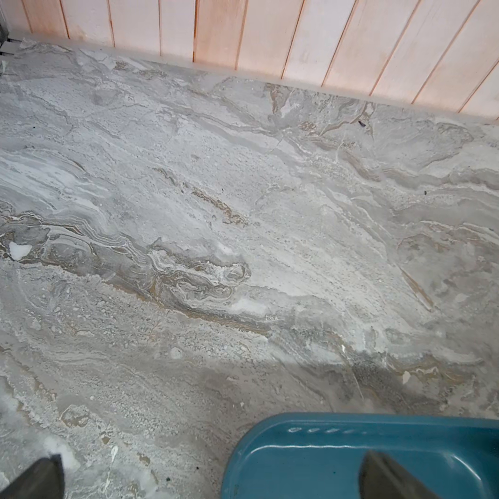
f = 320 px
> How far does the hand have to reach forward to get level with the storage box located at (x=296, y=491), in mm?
84
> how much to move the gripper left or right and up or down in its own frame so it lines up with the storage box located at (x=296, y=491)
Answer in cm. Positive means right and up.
6.3, -14.8
